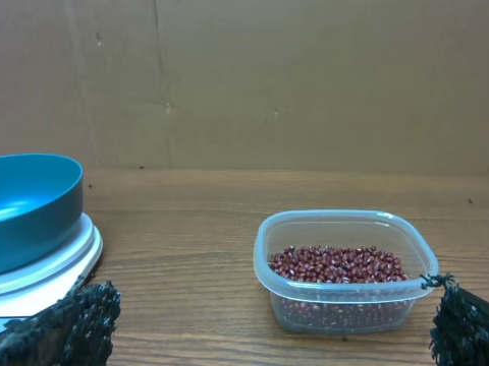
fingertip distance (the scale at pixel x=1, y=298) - 0.332m.
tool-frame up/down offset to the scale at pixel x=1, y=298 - Down: 0.149m.
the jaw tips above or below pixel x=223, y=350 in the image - Above.
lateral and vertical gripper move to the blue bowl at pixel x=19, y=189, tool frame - Left: 0.316m, down: 0.102m.
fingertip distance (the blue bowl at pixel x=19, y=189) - 0.435m.
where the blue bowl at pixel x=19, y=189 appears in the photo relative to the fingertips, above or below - Above.
